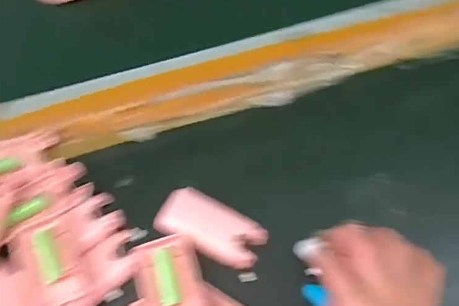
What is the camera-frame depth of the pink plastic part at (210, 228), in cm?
38.8
